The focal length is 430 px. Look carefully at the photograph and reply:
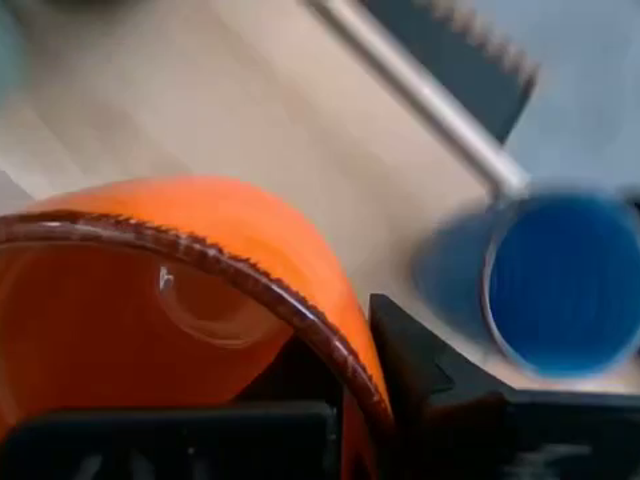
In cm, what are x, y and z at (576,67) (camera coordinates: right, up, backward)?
(68.5, 46.1, -116.0)

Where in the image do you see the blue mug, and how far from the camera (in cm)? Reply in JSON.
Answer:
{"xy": [571, 283], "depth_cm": 21.6}

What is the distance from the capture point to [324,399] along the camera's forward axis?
5.9cm

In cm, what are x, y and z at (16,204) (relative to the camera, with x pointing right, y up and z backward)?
(-19.8, 2.3, -27.5)

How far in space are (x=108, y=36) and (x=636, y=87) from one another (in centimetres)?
141.1

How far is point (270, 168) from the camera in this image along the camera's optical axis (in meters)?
0.264

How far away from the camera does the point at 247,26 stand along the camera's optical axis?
0.864 ft

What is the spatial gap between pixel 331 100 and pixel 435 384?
0.777 ft

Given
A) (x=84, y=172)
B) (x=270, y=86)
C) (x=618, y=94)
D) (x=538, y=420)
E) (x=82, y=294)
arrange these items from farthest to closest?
(x=618, y=94)
(x=270, y=86)
(x=84, y=172)
(x=82, y=294)
(x=538, y=420)

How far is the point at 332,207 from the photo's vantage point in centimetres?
27.2

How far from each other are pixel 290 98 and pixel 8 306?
20.4 centimetres

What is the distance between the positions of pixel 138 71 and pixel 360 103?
136 mm

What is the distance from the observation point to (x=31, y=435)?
34mm

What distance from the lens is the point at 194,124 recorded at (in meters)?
0.256

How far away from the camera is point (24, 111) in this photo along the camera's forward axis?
23.8 centimetres

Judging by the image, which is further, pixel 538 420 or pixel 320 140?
pixel 320 140

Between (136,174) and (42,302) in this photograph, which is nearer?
(42,302)

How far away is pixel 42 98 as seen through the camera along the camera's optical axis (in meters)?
0.239

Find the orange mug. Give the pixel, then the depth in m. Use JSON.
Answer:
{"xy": [132, 320], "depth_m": 0.132}
